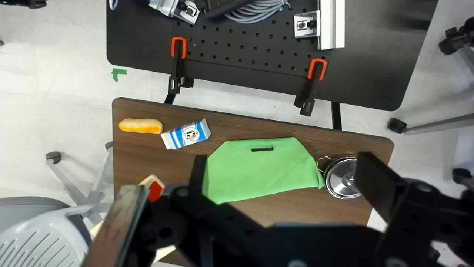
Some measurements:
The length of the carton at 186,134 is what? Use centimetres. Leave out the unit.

11.3

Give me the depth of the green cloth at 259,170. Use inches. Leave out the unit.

24.9

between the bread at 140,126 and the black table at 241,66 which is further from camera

bread

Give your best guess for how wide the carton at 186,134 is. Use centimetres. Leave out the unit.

4.5

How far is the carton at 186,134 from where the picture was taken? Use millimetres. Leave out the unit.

603

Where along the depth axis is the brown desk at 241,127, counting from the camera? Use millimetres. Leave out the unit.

610

